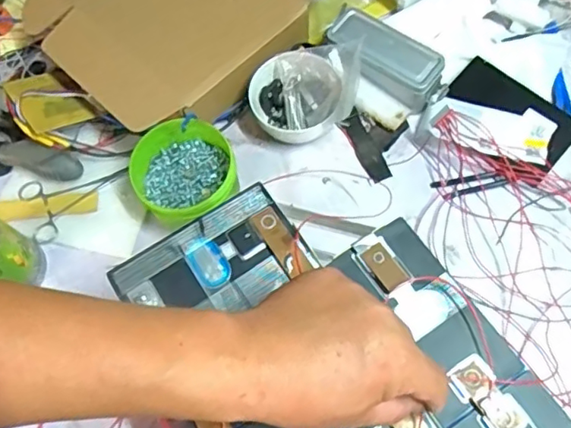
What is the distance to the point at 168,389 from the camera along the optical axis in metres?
0.304

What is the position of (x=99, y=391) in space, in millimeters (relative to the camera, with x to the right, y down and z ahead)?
(-96, 92, 298)

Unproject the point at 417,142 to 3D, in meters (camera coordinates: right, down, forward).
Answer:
(0.166, -0.090, 0.721)

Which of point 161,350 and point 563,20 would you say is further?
point 563,20

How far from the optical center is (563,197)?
673 millimetres

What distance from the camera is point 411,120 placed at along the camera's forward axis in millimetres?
733

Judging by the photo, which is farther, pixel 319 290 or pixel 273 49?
pixel 273 49

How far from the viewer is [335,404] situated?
32.0 cm

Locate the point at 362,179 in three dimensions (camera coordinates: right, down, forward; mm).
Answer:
(95, -43, 710)

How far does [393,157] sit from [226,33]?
10.19 inches

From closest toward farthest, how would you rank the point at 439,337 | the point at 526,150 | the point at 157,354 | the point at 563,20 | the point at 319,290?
the point at 157,354
the point at 319,290
the point at 439,337
the point at 526,150
the point at 563,20

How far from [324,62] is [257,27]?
0.320 ft

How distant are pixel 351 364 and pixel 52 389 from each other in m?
0.158

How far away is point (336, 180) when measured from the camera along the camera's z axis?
0.712 meters

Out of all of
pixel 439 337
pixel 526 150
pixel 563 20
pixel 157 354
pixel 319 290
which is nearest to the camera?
pixel 157 354

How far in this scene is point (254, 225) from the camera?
1.548 ft

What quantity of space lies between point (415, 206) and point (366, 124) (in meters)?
0.129

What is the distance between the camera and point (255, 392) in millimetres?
316

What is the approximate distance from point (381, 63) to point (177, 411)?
501 mm

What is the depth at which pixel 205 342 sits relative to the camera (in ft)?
1.041

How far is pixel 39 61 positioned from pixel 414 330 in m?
0.639

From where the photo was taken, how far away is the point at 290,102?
2.371 feet

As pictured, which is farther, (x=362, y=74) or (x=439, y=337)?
(x=362, y=74)
